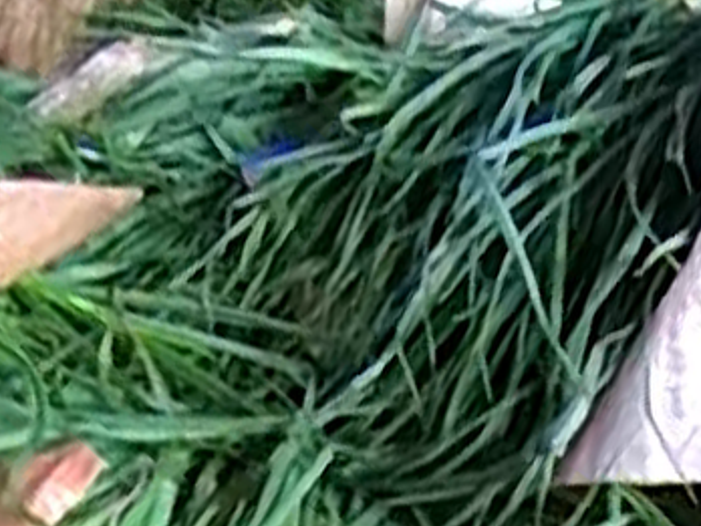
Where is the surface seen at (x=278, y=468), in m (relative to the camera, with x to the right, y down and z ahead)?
(-0.046, 0.132, 0.919)

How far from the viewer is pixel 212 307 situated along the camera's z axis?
3.586ft

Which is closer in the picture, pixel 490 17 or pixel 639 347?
pixel 639 347

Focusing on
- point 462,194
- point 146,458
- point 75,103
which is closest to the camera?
point 146,458

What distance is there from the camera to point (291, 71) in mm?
1329

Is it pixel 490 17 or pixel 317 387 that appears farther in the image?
pixel 490 17

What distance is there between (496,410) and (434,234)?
0.139m

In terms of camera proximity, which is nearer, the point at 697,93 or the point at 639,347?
the point at 639,347

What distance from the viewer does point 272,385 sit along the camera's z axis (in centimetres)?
110.2

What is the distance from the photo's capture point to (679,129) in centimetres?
103.5

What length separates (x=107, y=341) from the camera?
3.314 ft

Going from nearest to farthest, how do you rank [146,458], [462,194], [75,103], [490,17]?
[146,458]
[462,194]
[490,17]
[75,103]

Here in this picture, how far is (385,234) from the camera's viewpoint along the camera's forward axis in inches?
42.91

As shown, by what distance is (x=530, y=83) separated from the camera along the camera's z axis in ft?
3.549

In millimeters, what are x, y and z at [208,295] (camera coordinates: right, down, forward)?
(-109, 25, 1099)

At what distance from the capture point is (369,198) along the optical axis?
1.108 metres

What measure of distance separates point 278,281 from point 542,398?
249mm

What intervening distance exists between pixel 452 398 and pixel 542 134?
8.68 inches

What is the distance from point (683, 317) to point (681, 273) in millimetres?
31

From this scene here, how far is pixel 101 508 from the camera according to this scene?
2.812 feet

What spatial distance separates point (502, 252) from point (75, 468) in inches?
13.35

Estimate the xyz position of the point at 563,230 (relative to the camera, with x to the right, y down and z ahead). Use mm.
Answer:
(156, -24, 1035)

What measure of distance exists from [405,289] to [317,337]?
0.082 meters
